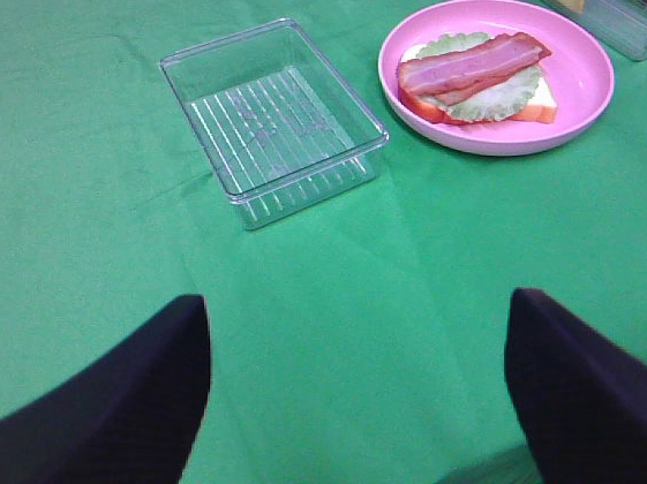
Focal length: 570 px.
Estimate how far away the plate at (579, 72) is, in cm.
50.4
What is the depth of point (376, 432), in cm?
34.4
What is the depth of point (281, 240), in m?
0.437
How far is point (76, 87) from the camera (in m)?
0.564
